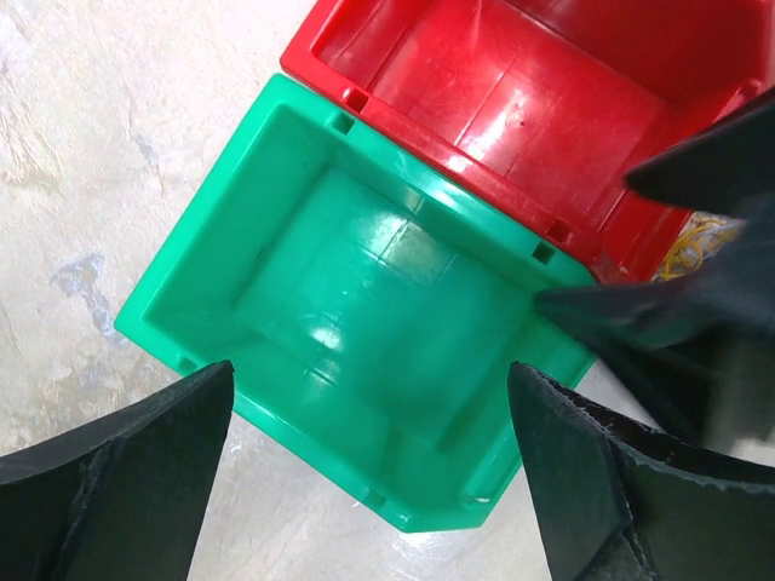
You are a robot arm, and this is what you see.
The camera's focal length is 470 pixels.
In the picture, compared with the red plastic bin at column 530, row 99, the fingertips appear lower.
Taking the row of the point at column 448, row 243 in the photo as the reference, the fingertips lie below it.
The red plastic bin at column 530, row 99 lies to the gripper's right.
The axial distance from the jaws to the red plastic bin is 159 millimeters.
